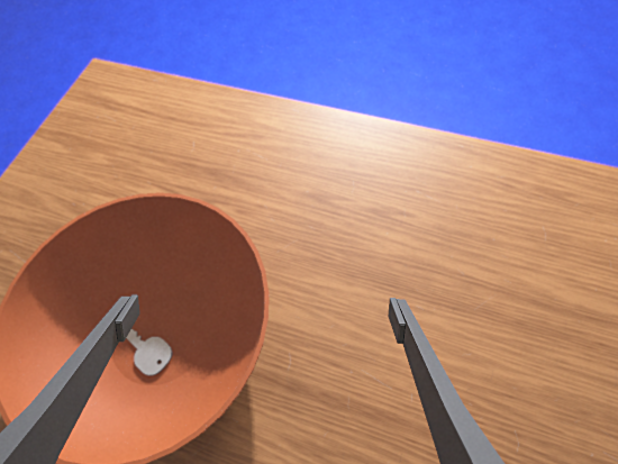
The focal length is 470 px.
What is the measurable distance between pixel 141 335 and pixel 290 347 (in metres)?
0.121

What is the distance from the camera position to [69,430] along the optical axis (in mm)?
128

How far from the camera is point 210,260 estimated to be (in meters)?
0.385

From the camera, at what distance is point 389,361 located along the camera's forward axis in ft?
1.157

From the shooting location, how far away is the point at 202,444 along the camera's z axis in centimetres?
33.7

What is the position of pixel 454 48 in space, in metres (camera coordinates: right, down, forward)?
(0.520, -0.654, 1.645)

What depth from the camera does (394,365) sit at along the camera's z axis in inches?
13.81

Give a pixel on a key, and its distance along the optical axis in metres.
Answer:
(150, 353), 0.363 metres

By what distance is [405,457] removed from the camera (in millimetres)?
322

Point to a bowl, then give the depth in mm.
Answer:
(180, 306), 383 mm

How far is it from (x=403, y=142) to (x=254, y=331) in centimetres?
23.3

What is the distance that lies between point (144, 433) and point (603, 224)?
0.394 metres

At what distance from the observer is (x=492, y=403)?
0.333 m

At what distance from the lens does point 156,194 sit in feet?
1.206

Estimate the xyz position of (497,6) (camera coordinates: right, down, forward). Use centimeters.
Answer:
(70.9, -85.1, 173.0)
